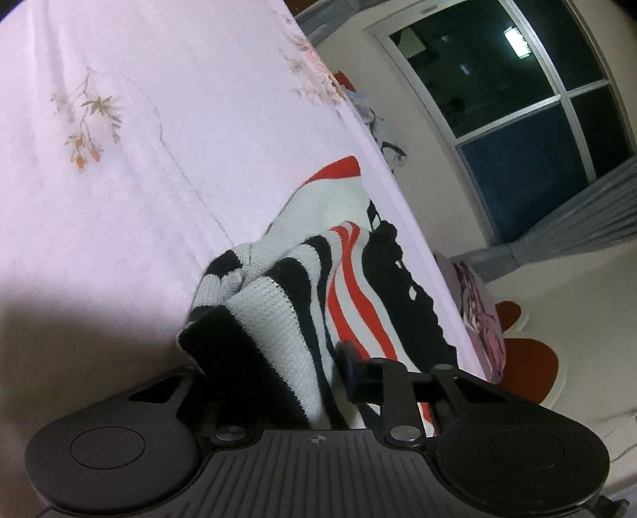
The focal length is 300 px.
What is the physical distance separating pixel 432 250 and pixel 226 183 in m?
1.940

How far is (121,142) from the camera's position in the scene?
9.8cm

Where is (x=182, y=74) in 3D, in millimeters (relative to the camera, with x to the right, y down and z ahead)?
(-87, -128, 141)

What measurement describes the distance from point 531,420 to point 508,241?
7.060 ft

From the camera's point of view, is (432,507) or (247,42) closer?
(432,507)

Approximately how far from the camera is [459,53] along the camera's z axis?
128.9cm

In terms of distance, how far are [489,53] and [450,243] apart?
1324 millimetres

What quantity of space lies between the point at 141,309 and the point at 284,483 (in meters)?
0.075

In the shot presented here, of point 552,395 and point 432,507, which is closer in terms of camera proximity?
point 432,507

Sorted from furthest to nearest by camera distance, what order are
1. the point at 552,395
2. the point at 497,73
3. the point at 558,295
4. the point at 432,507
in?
the point at 558,295
the point at 497,73
the point at 552,395
the point at 432,507

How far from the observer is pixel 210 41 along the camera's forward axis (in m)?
0.174

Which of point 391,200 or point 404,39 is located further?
point 404,39

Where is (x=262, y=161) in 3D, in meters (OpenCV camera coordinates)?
(-0.037, -0.075, 0.180)

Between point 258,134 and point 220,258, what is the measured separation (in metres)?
0.109

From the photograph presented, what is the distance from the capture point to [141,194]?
10.1cm

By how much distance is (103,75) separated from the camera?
0.302 ft

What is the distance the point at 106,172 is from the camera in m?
0.089

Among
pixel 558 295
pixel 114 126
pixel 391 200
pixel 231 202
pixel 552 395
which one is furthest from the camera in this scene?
pixel 558 295

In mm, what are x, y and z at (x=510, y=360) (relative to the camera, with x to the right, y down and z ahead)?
(1091, 468, 1423)

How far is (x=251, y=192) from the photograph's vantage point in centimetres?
16.1

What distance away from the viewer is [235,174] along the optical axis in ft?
0.505

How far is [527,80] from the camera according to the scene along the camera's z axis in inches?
47.76

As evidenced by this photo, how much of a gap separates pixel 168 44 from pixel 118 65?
0.183ft
